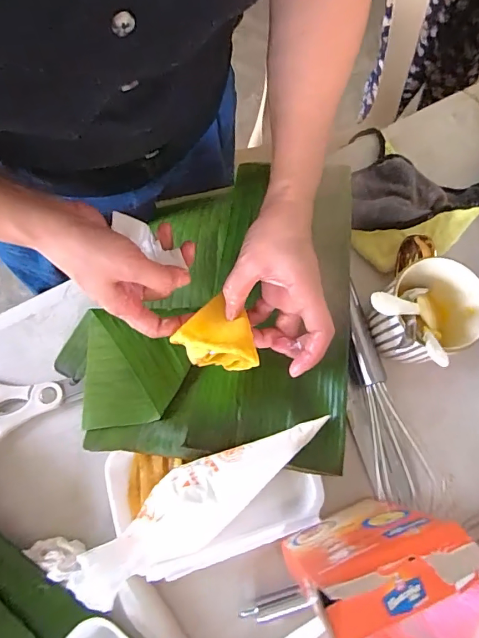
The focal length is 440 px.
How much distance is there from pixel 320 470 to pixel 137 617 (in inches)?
7.49

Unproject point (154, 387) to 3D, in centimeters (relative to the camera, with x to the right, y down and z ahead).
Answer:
(-7.9, 6.4, 40.8)

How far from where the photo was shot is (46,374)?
0.421m

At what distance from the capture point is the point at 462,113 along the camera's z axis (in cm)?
53.9

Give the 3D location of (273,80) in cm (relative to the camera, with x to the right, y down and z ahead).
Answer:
(2.8, -20.0, 36.7)

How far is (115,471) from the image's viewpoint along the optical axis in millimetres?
385

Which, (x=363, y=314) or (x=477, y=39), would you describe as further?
(x=477, y=39)

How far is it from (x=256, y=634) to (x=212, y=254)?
35.2 cm

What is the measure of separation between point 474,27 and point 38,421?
42.45 inches

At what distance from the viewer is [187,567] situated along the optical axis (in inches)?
14.39

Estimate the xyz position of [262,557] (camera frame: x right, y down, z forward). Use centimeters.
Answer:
(2.1, 21.3, 39.1)

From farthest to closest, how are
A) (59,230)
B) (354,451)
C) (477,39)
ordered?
(477,39)
(354,451)
(59,230)

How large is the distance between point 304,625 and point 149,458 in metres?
0.193

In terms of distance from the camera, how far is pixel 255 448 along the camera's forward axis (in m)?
0.383

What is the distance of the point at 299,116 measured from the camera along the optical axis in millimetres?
352

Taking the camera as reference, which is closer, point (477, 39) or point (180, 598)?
point (180, 598)

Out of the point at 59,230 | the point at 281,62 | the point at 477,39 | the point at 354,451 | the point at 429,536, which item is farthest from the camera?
the point at 477,39

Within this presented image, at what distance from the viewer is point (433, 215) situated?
1.509ft

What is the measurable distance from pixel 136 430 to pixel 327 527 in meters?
0.183

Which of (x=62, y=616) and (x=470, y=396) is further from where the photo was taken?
(x=470, y=396)

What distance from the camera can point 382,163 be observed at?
0.486m

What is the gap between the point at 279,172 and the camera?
1.210 ft

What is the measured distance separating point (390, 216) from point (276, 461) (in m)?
0.276
